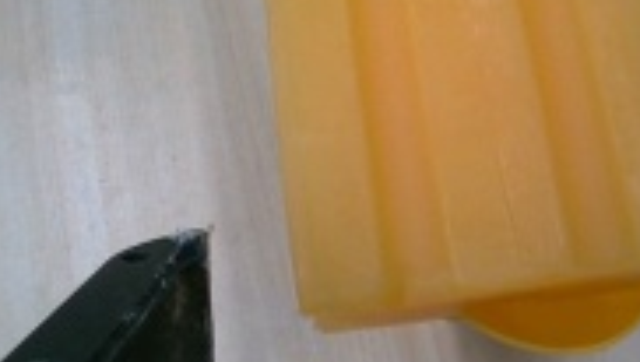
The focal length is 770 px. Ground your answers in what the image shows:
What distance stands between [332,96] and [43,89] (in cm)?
13.9

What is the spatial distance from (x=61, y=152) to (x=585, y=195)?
16.4cm

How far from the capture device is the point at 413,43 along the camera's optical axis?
13.5 centimetres

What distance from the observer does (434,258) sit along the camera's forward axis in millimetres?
123

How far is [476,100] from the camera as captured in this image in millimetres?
130

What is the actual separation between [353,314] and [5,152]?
0.152 metres

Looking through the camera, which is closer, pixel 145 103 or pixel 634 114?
pixel 634 114

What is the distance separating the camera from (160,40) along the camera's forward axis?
0.243 m

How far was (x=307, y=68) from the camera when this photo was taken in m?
0.136

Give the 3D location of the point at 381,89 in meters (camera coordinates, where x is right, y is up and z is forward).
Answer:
(0.011, 0.016, 0.133)

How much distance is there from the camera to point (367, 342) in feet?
0.670

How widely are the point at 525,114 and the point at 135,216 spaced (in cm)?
13.3

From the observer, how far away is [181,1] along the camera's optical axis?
0.246m

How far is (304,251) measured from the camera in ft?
0.417

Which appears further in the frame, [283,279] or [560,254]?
[283,279]

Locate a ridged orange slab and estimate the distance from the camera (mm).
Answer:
(476, 65), 132 mm

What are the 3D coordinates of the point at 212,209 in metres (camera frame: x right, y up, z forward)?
(-0.030, -0.008, 0.223)
